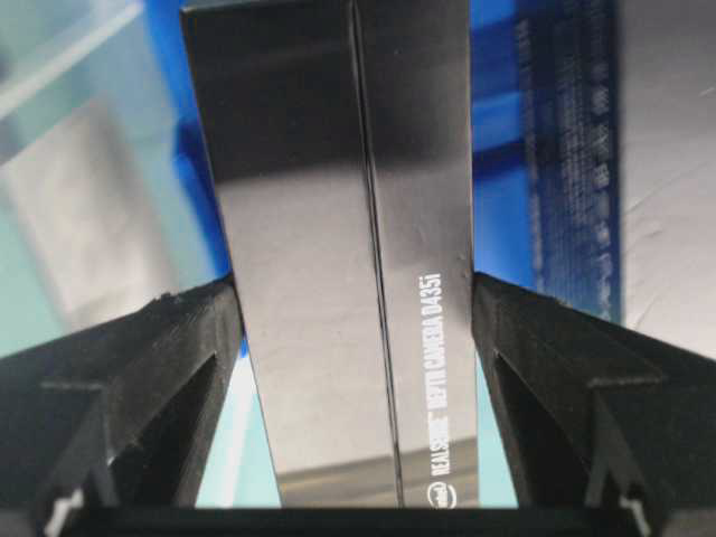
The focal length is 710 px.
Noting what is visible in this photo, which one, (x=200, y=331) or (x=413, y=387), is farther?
(x=413, y=387)

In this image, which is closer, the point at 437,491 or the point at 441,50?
the point at 441,50

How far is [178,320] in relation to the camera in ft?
0.412

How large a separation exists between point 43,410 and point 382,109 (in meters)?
0.081

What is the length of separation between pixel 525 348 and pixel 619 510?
38mm

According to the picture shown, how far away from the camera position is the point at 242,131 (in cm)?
13.6

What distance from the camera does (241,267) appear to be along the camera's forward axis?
0.148 m

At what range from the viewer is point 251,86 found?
0.132m

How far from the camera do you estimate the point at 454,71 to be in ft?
0.442

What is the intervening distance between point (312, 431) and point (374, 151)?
0.223 ft

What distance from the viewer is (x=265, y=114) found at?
135 millimetres

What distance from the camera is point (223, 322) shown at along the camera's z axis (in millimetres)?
147

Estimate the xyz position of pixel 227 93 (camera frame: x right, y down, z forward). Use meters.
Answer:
(-0.022, -0.032, 0.132)

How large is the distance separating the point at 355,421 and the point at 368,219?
50 millimetres

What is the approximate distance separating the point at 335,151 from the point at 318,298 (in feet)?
0.107

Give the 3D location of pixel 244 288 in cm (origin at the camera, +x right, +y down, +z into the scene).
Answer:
(-2.1, 0.5, 15.1)

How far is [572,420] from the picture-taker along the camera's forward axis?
0.323 ft

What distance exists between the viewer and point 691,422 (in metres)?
0.087

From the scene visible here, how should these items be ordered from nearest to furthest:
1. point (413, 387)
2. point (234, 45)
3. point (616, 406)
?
point (616, 406) < point (234, 45) < point (413, 387)

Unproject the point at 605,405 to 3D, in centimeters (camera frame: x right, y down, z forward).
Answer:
(3.2, 1.8, 8.8)

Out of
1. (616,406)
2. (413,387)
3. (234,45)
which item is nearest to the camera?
(616,406)

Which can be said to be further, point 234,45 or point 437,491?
point 437,491
